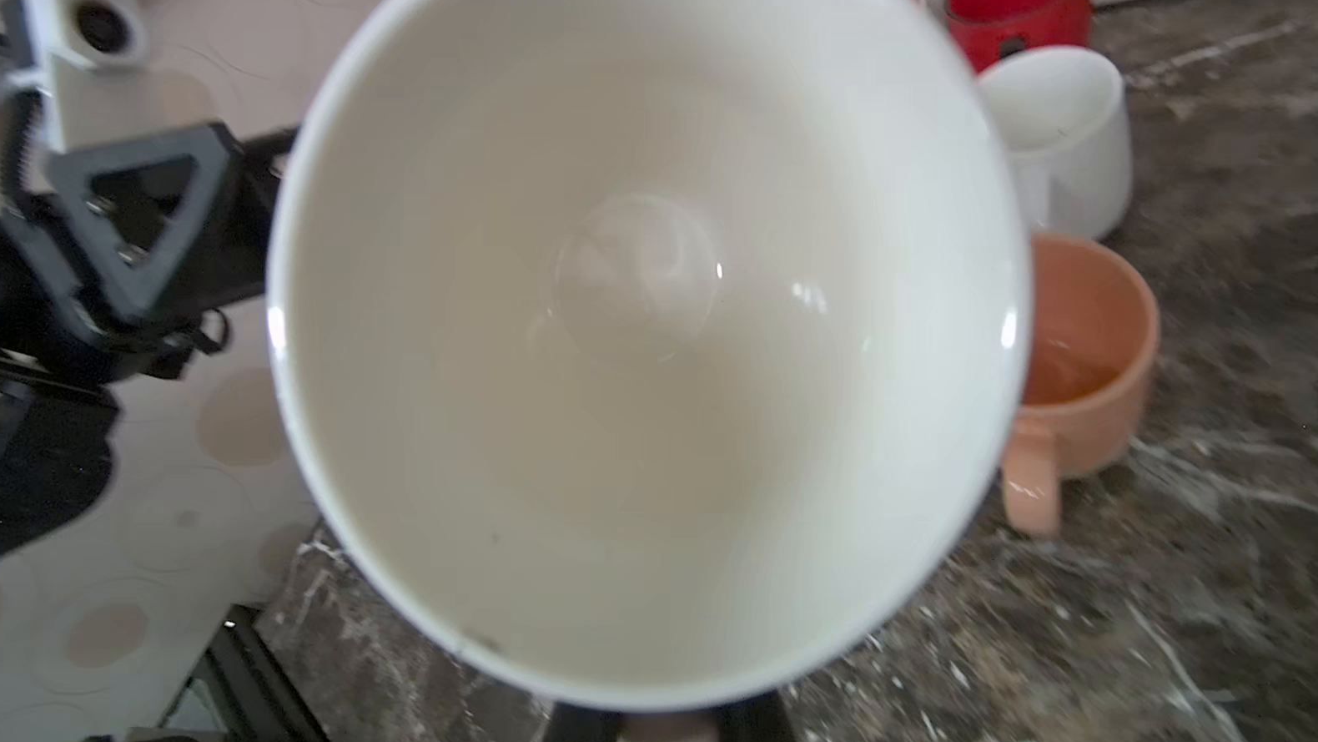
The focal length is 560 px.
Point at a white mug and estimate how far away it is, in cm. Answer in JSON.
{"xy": [1051, 92], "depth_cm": 33.5}
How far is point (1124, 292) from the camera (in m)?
0.249
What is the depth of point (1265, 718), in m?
0.222
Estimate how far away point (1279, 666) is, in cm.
22.7
